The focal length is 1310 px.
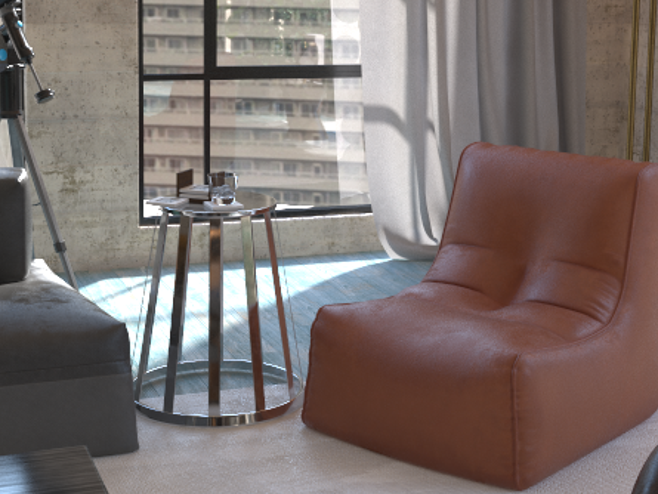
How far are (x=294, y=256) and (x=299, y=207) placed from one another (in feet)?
0.74

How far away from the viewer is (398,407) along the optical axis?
3519 millimetres

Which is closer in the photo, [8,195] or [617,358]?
[617,358]

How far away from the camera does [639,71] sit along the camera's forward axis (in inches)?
243

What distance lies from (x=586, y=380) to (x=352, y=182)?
2674 millimetres

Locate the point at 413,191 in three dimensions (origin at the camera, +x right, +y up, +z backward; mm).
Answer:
(376, 248, -5835)

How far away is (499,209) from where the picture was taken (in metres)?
3.96

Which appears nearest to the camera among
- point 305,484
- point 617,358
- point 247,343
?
point 305,484

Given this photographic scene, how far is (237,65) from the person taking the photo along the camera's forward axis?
5.74 metres

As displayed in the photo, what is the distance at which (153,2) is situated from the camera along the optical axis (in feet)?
18.2

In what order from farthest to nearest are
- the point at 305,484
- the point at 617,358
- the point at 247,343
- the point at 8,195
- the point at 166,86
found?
the point at 166,86
the point at 247,343
the point at 8,195
the point at 617,358
the point at 305,484

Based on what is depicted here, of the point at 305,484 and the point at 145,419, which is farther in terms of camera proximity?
the point at 145,419

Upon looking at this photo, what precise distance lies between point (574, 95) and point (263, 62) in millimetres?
1417

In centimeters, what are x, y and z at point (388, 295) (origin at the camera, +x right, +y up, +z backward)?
(24, -19, -528)

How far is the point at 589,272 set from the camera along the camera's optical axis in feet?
12.3

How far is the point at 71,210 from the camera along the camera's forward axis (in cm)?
555

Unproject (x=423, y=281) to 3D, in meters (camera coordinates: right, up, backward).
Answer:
(0.29, -0.11, -4.05)

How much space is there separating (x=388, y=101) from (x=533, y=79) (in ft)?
2.16

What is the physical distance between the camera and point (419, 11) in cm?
569

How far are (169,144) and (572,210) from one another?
239 centimetres

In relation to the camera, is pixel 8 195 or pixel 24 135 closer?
pixel 8 195

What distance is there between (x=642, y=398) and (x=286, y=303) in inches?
69.0

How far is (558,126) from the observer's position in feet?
19.5
